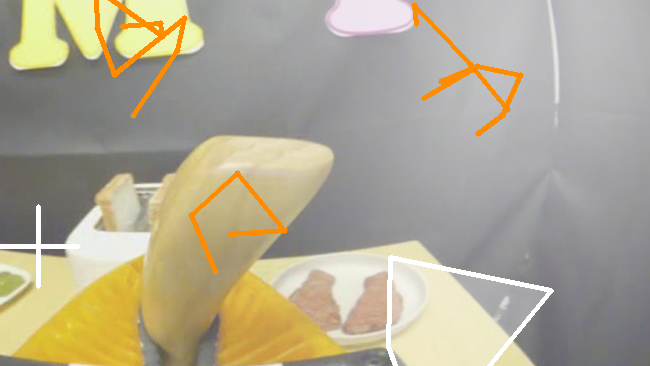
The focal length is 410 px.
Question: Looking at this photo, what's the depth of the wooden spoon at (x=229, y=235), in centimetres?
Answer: It's about 8.7 cm away.

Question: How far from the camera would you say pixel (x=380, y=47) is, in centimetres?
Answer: The depth is 68.5 cm.

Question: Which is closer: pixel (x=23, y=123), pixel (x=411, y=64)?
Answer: It looks like pixel (x=23, y=123) is nearer.

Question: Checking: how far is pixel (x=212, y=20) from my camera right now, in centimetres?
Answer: Close to 59.9 cm.

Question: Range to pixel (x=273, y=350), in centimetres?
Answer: Approximately 9.7 cm.

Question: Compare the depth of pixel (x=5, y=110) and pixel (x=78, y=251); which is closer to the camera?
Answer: That would be pixel (x=78, y=251).

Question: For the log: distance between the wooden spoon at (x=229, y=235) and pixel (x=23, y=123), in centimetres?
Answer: Looks like 68.0 cm.

